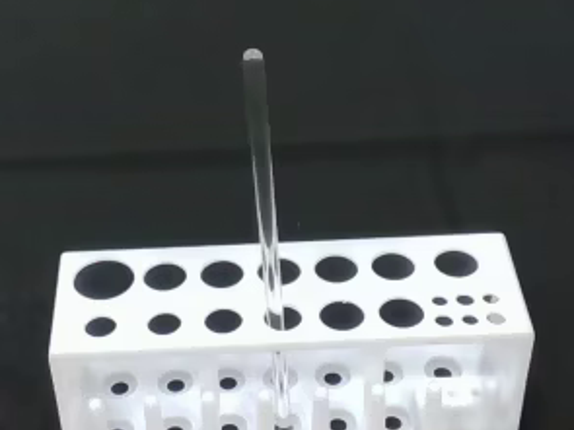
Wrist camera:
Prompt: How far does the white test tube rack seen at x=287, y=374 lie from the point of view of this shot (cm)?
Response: Roughly 57.7 cm.

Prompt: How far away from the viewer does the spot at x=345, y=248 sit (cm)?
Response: I'd say 60.4 cm.

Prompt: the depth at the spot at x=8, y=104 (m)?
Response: 0.853 m, roughly.

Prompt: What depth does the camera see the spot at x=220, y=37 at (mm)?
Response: That's 917 mm.

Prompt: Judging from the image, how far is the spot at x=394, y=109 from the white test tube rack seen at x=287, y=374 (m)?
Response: Approximately 0.316 m.

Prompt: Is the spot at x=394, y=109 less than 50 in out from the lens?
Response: Yes

